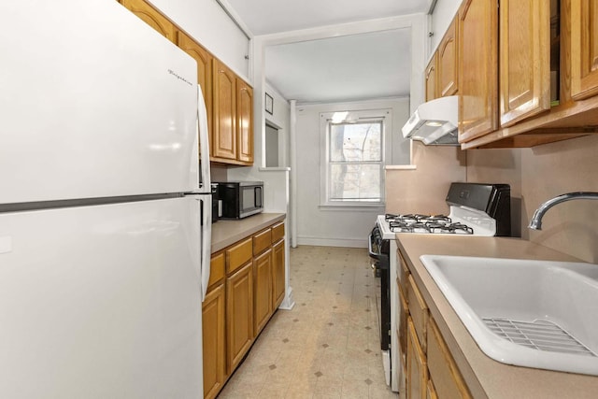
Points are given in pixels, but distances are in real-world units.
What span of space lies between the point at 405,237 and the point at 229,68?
183cm

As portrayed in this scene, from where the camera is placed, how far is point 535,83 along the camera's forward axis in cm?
81

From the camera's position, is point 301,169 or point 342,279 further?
point 301,169

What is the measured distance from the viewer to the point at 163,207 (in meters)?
0.96

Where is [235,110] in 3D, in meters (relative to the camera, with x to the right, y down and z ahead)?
(-0.52, -0.73, 2.48)

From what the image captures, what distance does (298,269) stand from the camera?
394 cm

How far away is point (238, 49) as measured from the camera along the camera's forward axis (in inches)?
109

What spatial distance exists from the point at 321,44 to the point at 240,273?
2512 mm

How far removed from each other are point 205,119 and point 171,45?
11.3 inches

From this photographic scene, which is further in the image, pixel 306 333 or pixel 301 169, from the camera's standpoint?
pixel 301 169

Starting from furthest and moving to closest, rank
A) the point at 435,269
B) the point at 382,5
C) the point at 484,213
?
1. the point at 382,5
2. the point at 484,213
3. the point at 435,269

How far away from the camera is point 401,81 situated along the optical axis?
13.7 feet

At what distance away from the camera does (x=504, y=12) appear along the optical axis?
3.51 ft

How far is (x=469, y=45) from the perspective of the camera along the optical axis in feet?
4.71

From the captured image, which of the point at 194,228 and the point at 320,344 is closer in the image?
the point at 194,228

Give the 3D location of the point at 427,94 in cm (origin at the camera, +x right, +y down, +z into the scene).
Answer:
(104, -85, 244)

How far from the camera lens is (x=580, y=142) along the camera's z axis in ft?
3.65

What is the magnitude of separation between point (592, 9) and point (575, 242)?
0.87m

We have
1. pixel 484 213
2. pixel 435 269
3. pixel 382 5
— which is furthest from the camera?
pixel 382 5

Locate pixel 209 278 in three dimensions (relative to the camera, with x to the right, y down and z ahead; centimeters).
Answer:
(-43, 38, 146)

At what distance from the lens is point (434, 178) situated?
250cm

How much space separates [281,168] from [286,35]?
125 centimetres

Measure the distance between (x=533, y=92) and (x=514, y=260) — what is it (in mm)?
603
